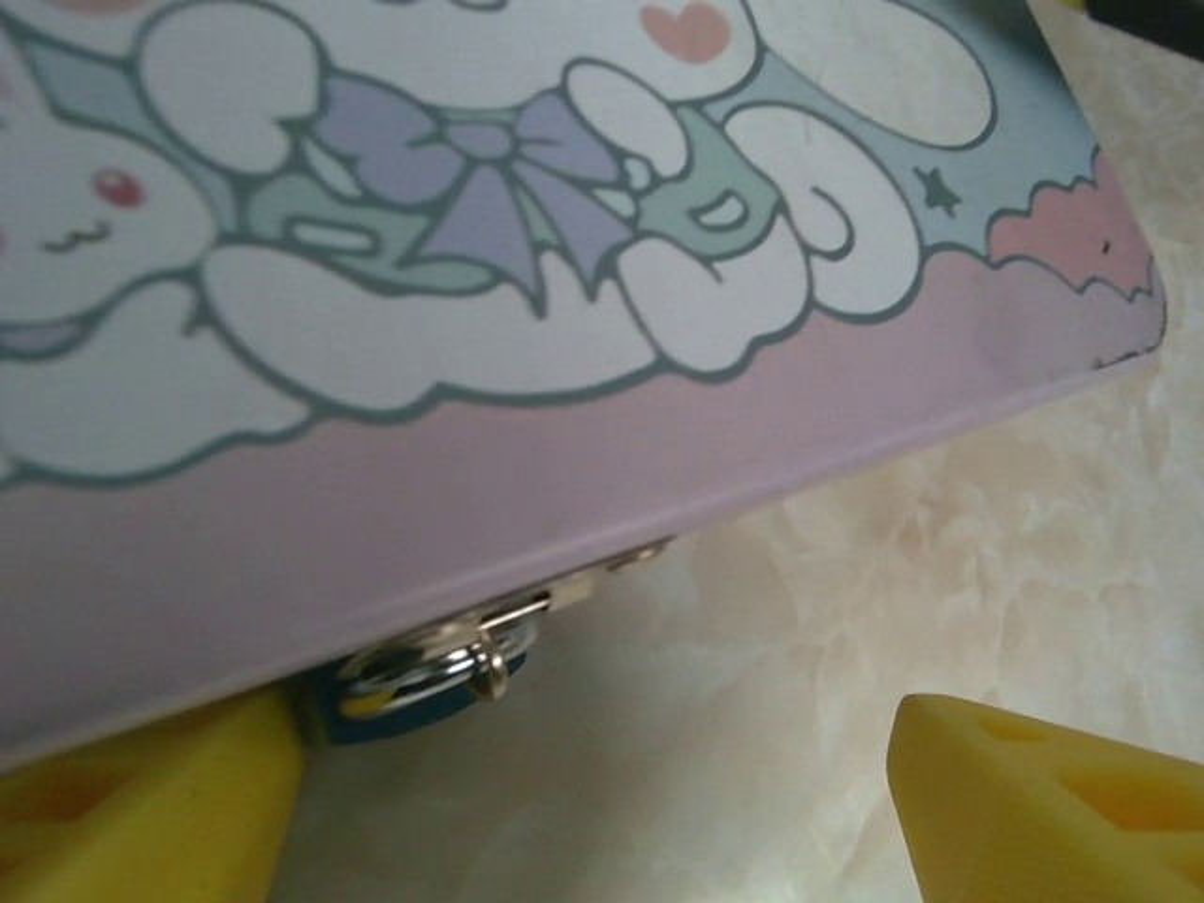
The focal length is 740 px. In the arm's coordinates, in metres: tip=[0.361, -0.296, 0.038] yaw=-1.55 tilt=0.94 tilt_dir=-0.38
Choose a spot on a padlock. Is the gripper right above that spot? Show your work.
Padlock: at (401, 680)
Spot straight below the gripper: (528, 732)
Gap right in the picture ≈ -0.025 m
Gap up in the picture ≈ 0.005 m
Picture right, in the arm's axes = (cos(yaw), sin(yaw)) = (cos(-1.55), sin(-1.55)) = (0.021, -1.000)
Picture up, in the arm's axes = (-sin(yaw), cos(yaw)) = (1.000, 0.021)
Move = gap right × picture right + gap up × picture up = -0.025 × (0.021, -1.000) + 0.005 × (1.000, 0.021) = (0.004, 0.025) m
New position = tip + move = (0.361, -0.296) + (0.004, 0.025) = (0.365, -0.271) m
Length of the move = √(0.004² + 0.025²) = 0.025 m
Lined up (within 0.02 m)? 0.025 ≥ 0.02, so no
